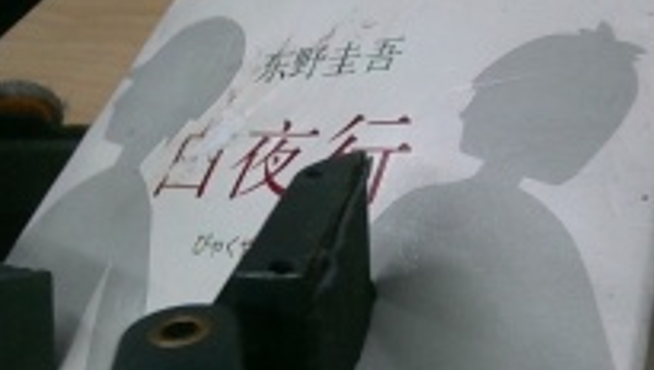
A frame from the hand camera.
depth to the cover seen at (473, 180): 9.9 cm
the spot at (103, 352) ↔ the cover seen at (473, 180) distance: 7.1 cm
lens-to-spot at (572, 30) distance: 10.7 cm
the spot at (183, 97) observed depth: 17.8 cm
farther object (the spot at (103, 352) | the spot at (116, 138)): the spot at (116, 138)
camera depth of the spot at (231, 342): 6.5 cm
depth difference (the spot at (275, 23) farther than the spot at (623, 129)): 8.4 cm
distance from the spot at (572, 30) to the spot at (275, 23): 8.5 cm
